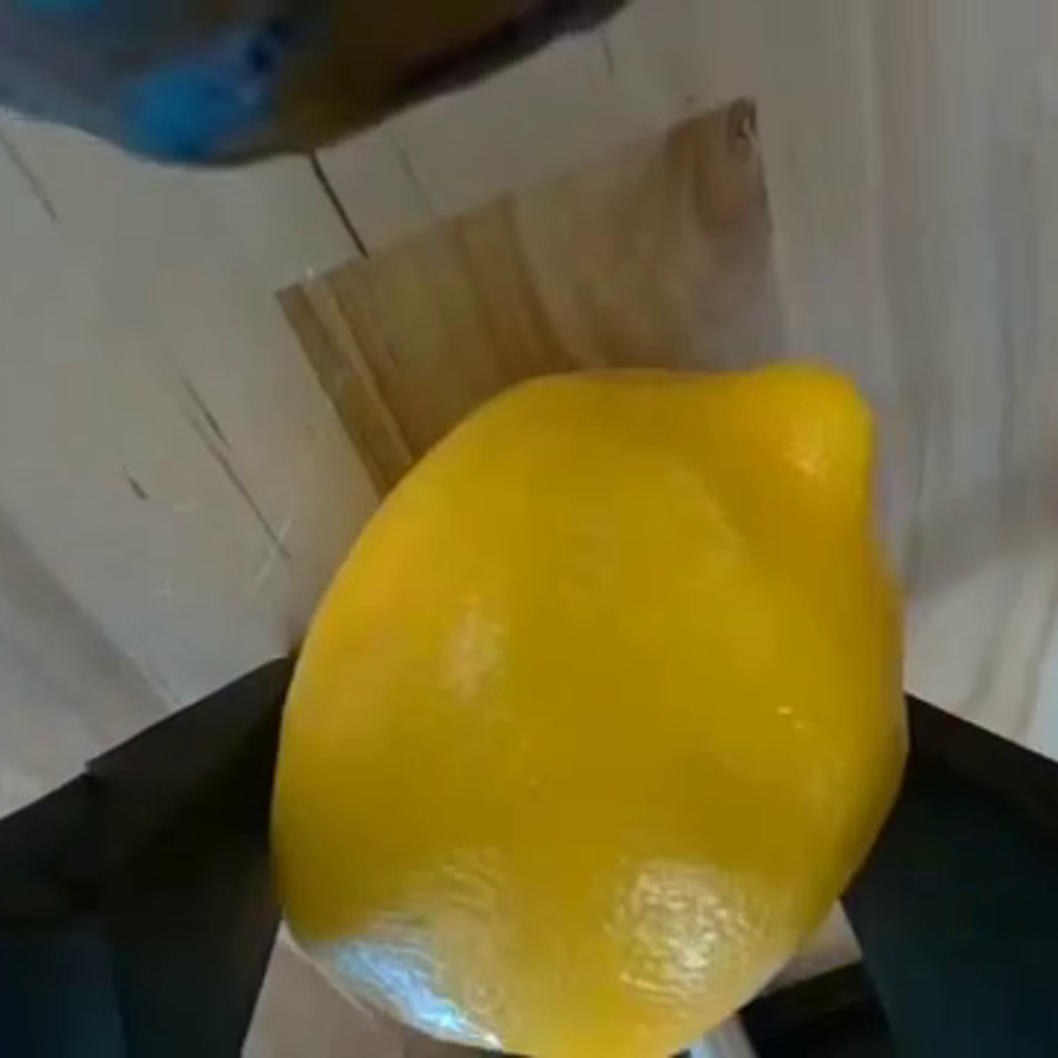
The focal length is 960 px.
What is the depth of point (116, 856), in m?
0.06
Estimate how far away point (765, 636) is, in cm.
6.8
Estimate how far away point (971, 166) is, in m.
0.09
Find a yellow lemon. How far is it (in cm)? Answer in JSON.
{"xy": [592, 759], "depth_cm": 6.8}
